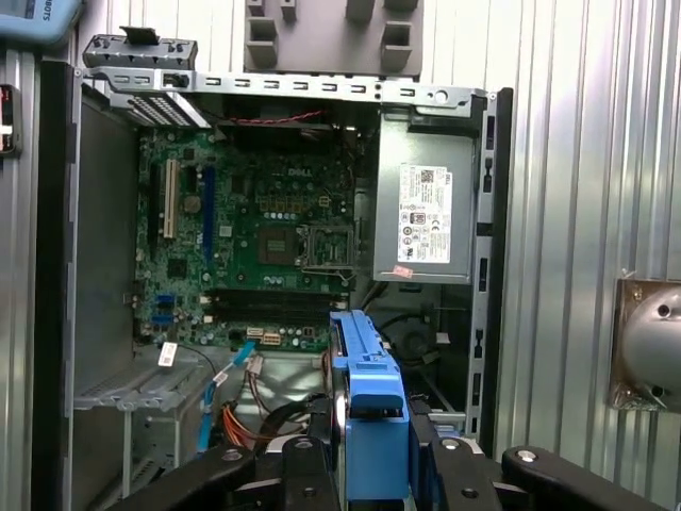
approx. length of the sticker near [424, 226]: 3.0 inches
grip width for the sticker near [424, 226]: 1.6 inches
range the motherboard near [245, 258] to the sticker near [424, 226]: 8.7 inches
